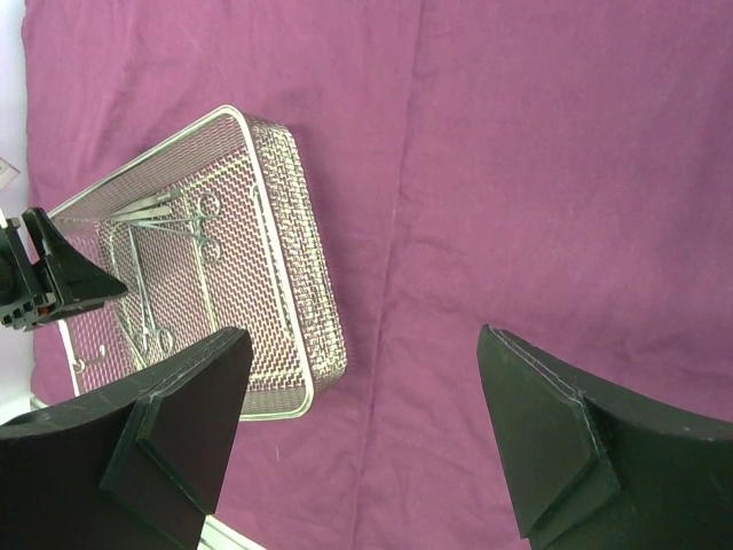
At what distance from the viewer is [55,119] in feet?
1.991

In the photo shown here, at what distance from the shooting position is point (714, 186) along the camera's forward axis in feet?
0.828

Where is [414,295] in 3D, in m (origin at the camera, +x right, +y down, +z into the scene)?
(0.039, 0.017, 0.356)

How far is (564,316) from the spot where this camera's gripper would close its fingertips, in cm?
20.4

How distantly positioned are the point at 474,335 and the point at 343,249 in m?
0.131

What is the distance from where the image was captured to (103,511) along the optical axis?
6.9 centimetres

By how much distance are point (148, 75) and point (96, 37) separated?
11.6cm

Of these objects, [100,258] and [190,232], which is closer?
[190,232]

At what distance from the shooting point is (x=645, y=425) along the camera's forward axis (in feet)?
0.219

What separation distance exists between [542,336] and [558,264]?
0.051 m

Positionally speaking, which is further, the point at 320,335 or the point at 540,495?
the point at 320,335

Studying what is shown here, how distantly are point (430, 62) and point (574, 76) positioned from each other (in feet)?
0.335

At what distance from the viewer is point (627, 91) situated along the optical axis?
0.270m

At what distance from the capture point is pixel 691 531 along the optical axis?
57 mm

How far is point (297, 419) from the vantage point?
43.3 centimetres

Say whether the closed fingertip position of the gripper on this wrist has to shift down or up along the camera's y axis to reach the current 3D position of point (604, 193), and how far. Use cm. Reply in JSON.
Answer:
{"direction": "up", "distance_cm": 6.9}

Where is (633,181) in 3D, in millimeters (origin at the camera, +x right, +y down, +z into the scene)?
(165, -56, 272)

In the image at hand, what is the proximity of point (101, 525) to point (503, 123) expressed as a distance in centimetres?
31.0

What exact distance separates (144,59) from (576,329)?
51.3cm

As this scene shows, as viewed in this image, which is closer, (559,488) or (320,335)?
(559,488)

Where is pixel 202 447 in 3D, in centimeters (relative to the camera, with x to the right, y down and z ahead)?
(-3.9, 4.2, 10.8)

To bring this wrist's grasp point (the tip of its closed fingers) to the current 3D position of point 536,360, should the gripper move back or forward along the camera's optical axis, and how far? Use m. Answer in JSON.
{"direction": "back", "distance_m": 0.042}

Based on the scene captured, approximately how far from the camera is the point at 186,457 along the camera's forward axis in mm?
99

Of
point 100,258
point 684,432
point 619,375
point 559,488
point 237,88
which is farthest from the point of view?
point 100,258

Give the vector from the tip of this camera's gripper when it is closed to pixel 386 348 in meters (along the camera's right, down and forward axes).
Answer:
(0.021, 0.044, 0.225)

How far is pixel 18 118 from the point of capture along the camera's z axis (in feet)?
2.133

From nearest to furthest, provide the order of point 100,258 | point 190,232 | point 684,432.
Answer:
point 684,432 < point 190,232 < point 100,258
